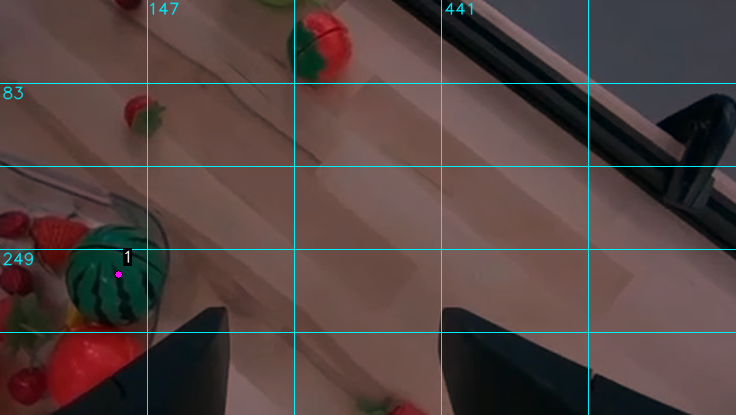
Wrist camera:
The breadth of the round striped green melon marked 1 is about 2.3 inches.
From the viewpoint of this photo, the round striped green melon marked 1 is 12.0 inches away.
